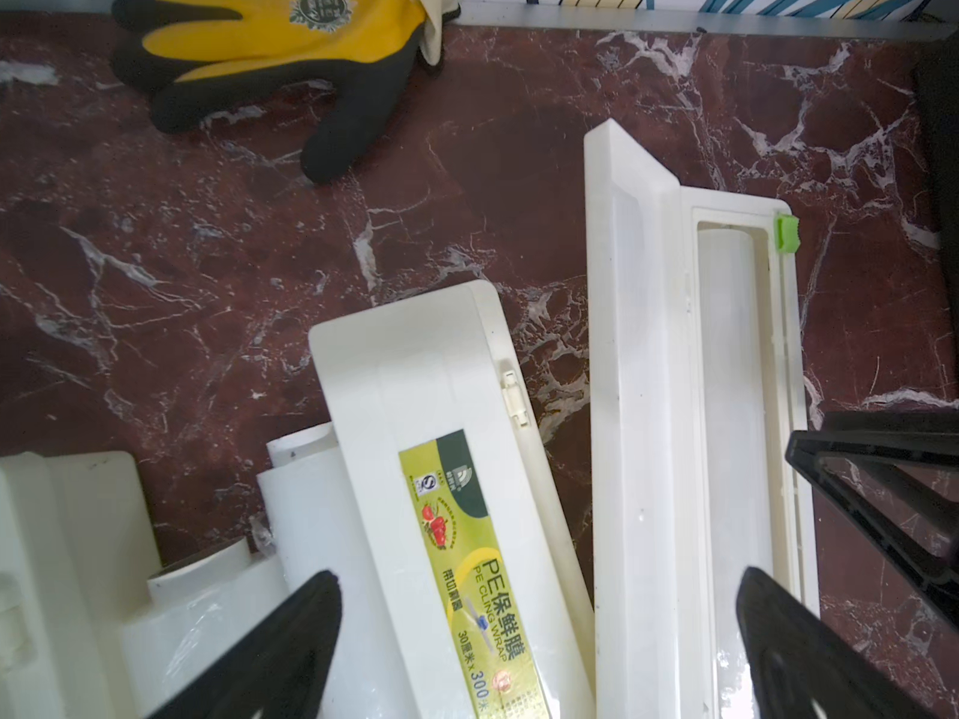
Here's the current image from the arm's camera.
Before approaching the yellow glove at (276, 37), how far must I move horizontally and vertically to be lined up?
Left 161 mm, up 142 mm
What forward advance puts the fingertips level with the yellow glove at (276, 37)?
244 mm
